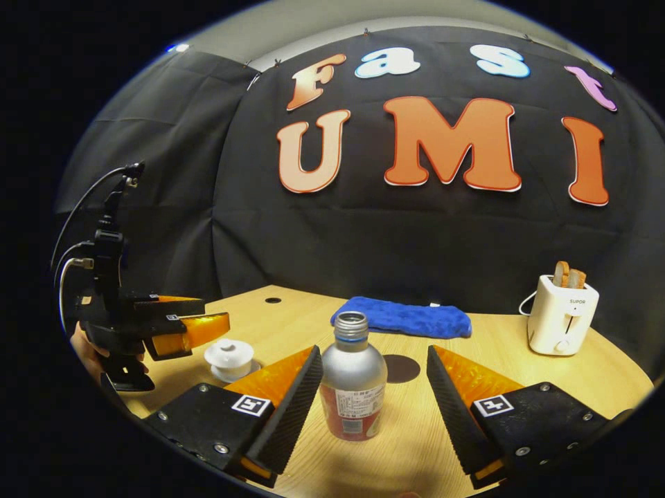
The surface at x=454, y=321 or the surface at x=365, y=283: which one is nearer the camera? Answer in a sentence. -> Of the surface at x=365, y=283 and the surface at x=454, y=321, the one nearer the lens is the surface at x=454, y=321.
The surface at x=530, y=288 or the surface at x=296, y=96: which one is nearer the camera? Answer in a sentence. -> Of the surface at x=296, y=96 and the surface at x=530, y=288, the one nearer the lens is the surface at x=530, y=288.
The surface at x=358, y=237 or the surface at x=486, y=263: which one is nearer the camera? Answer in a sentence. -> Of the surface at x=486, y=263 and the surface at x=358, y=237, the one nearer the lens is the surface at x=486, y=263.
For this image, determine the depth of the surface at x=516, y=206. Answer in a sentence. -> From the look of it, the surface at x=516, y=206 is 15.1 inches from the camera.
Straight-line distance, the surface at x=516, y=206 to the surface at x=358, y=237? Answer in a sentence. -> From the surface at x=516, y=206 to the surface at x=358, y=237 it is 17.0 inches.
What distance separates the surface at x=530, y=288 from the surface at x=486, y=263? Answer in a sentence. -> The vector from the surface at x=530, y=288 to the surface at x=486, y=263 has a length of 6.5 inches.
